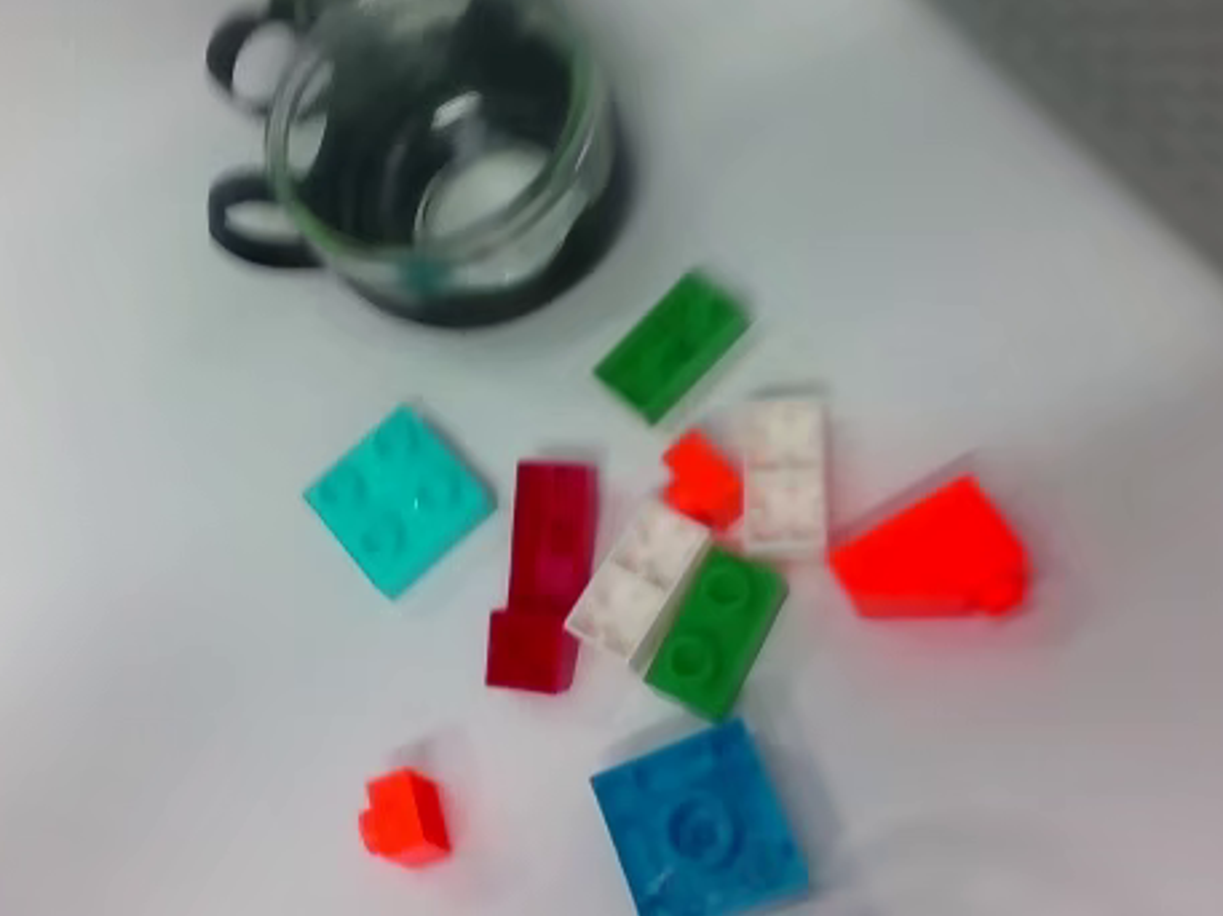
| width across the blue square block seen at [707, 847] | 3 centimeters. |
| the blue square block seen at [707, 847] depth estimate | 30 centimeters. |
